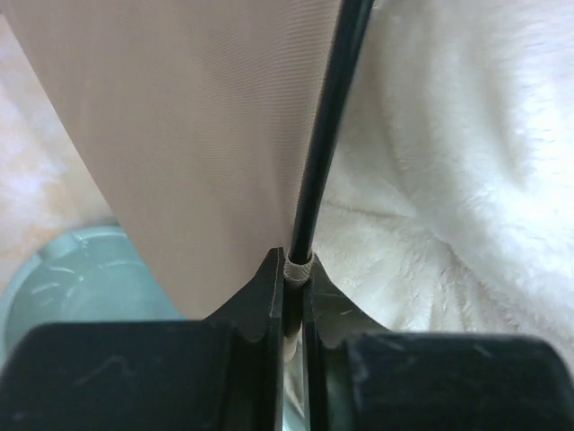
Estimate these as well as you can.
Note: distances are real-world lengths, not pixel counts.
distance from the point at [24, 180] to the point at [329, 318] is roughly 328 mm
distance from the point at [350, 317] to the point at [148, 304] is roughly 261 mm
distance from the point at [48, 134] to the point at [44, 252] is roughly 122 mm
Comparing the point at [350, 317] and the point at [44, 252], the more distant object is the point at [44, 252].
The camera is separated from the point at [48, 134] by 309 mm.
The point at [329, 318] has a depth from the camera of 79 mm.
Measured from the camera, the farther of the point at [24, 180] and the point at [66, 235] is the point at [24, 180].
